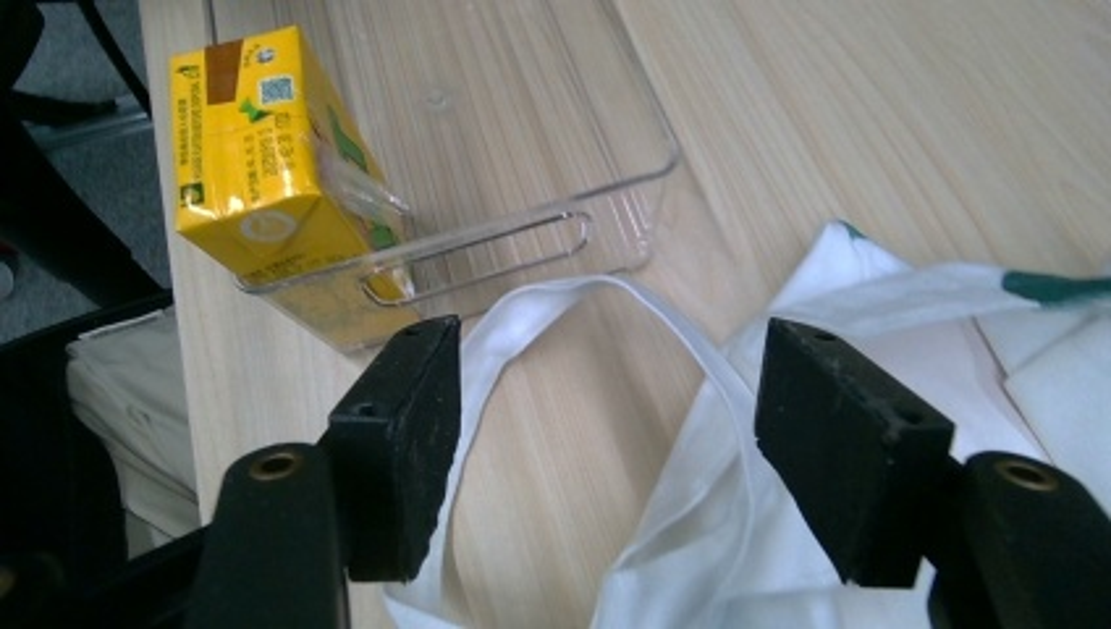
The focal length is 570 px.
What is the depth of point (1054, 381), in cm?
20.6
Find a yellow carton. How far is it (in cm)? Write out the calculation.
Location: (271, 153)
Opposite edges: (242, 41), (303, 271)
Size in the image = √((303 - 242)² + (271 - 41)²) = 238 px
Physical size ≈ 7.1 cm
Depth = focal length × physical size / size in the image = 570 × 7.1 / 238 = 17.0 cm
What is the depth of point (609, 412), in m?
0.24
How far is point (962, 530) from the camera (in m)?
0.06
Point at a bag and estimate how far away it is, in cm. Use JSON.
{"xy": [724, 564], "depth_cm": 18.0}
